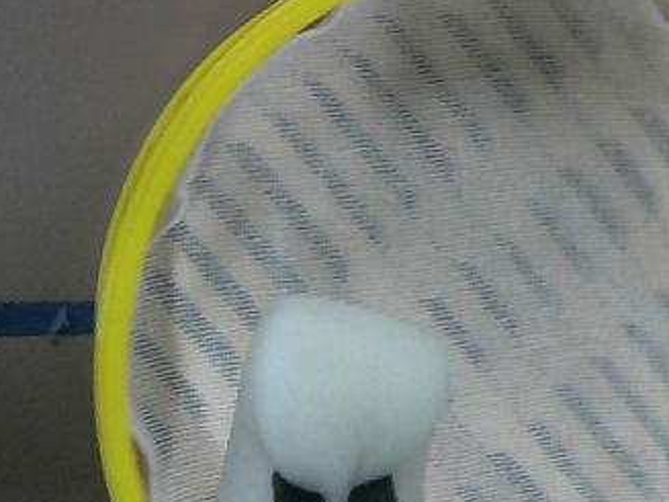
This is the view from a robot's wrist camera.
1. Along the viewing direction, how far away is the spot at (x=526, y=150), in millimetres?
Depth: 276 millimetres.
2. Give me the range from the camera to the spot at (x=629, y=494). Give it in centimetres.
I'd say 29.6 centimetres.
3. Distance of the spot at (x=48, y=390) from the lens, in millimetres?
Around 277 millimetres.
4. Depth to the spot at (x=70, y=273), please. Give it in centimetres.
The depth is 27.4 centimetres.
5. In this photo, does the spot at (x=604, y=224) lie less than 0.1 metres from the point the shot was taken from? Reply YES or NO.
NO
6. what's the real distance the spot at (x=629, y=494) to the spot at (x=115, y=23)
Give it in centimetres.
20.7 centimetres or so.
